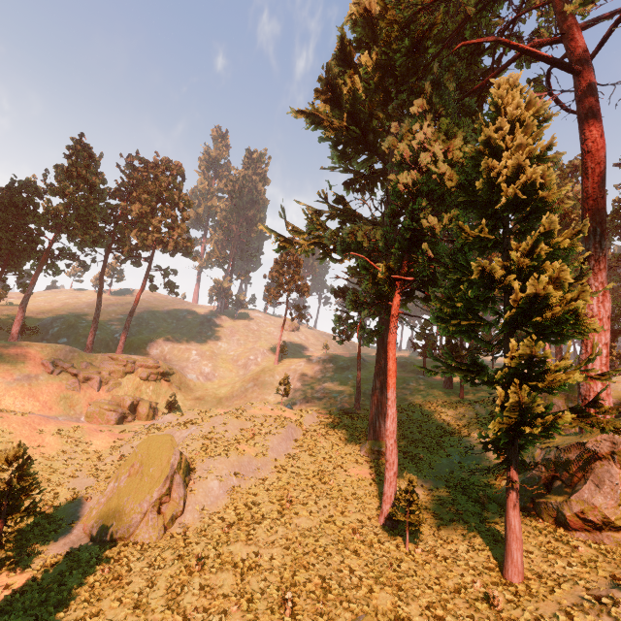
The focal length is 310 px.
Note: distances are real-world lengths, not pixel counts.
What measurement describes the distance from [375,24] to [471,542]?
135ft

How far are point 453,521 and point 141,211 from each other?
2289 inches

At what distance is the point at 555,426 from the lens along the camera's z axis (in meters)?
11.5

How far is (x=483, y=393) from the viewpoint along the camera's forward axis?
37.2 meters

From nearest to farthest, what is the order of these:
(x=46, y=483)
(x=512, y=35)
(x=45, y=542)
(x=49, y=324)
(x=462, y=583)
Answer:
(x=462, y=583)
(x=45, y=542)
(x=46, y=483)
(x=512, y=35)
(x=49, y=324)

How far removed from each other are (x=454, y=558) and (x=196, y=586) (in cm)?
1200

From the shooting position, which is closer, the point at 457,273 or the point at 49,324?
the point at 457,273

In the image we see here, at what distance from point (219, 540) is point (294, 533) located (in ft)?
12.8

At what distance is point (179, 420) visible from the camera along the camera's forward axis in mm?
31062

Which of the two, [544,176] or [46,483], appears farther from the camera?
[46,483]

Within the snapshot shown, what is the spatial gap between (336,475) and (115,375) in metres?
34.1

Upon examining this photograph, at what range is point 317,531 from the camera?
17.1 metres

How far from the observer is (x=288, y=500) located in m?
19.4

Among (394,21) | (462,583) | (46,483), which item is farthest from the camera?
(394,21)

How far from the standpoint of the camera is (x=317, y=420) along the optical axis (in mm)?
32719

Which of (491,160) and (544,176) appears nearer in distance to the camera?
(544,176)

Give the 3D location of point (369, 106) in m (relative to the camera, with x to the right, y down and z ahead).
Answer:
(5.43, -18.88, 28.70)

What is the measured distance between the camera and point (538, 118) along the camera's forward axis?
1577 centimetres

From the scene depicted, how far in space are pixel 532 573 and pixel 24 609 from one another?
2173cm

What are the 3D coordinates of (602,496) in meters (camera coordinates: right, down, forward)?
(13.80, 8.79, 14.70)

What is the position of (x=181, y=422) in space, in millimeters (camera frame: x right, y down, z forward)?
(-12629, 11009, 30500)

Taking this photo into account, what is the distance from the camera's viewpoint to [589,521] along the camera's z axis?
14789 mm

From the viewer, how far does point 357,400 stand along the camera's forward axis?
37312mm
